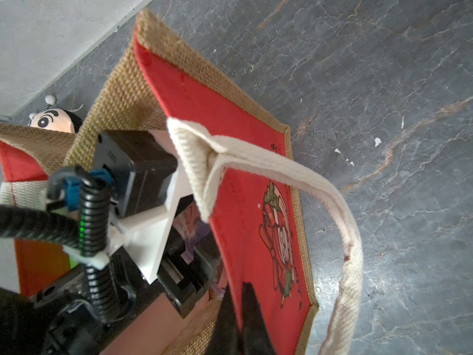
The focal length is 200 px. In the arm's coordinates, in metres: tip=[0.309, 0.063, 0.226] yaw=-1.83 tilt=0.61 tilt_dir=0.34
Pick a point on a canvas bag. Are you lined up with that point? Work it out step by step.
Canvas bag: pixel (162, 79)
Where the gripper would land if lowered straight down: (299, 220)
Gap right in the picture ≈ -0.031 m
Gap up in the picture ≈ 0.091 m
Picture right, in the arm's axes = (cos(yaw), sin(yaw)) = (cos(-1.83), sin(-1.83)) = (-0.256, -0.967)
Picture up, in the arm's axes = (-sin(yaw), cos(yaw)) = (0.967, -0.256)
Move = gap right × picture right + gap up × picture up = -0.031 × (-0.256, -0.967) + 0.091 × (0.967, -0.256) = (0.096, 0.007) m
Target = tip + move = (0.309, 0.063) + (0.096, 0.007) = (0.405, 0.070) m
Length of the move = √(0.096² + 0.007²) = 0.096 m
Lined up (within 0.02 m)? 0.096 ≥ 0.02, so no
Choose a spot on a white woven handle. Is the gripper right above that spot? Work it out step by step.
White woven handle: pixel (197, 144)
Where the gripper would land if lowered straight down: (299, 220)
Gap right in the picture ≈ -0.011 m
Gap up in the picture ≈ 0.062 m
Picture right, in the arm's axes = (cos(yaw), sin(yaw)) = (cos(-1.83), sin(-1.83)) = (-0.256, -0.967)
Picture up, in the arm's axes = (-sin(yaw), cos(yaw)) = (0.967, -0.256)
Move = gap right × picture right + gap up × picture up = -0.011 × (-0.256, -0.967) + 0.062 × (0.967, -0.256) = (0.063, -0.005) m
Target = tip + move = (0.309, 0.063) + (0.063, -0.005) = (0.372, 0.058) m
Length of the move = √(0.063² + (-0.005)²) = 0.063 m
Lined up (within 0.02 m)? 0.063 ≥ 0.02, so no
